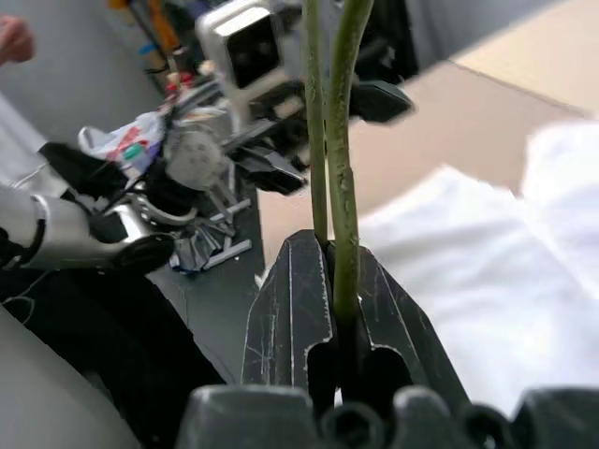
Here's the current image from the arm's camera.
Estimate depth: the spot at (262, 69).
0.240m
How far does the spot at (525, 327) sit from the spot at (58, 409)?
0.294m
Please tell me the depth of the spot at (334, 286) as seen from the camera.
0.068m
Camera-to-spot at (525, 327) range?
0.243m
